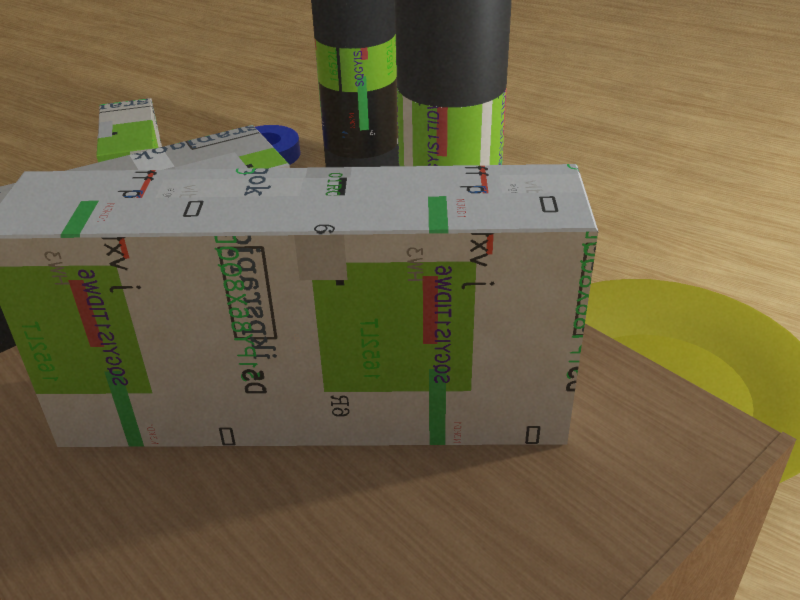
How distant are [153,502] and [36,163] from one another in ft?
2.391

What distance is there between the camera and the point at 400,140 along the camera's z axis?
683mm

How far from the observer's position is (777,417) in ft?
1.867

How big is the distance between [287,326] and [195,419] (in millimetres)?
56

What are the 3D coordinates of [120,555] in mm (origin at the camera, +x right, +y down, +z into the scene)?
(-90, 82, 266)

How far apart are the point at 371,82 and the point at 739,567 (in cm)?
55.7

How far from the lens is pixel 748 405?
586 mm

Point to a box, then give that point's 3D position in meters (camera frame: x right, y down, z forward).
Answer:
(300, 303), at (-0.031, 0.001, 0.261)

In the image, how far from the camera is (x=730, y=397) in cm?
59.3

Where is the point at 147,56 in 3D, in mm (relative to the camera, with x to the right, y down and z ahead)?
(-347, -335, 1144)

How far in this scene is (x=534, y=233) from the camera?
243 mm

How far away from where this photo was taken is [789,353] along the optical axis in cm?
60.6

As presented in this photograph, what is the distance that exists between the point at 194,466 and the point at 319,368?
2.41 inches

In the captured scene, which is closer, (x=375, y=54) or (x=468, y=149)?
(x=468, y=149)

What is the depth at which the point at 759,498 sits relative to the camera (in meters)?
0.300

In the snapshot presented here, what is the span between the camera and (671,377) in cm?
32.6

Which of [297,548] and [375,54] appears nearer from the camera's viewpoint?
[297,548]

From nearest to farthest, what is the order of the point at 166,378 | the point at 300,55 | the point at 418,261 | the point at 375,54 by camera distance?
the point at 418,261 < the point at 166,378 < the point at 375,54 < the point at 300,55
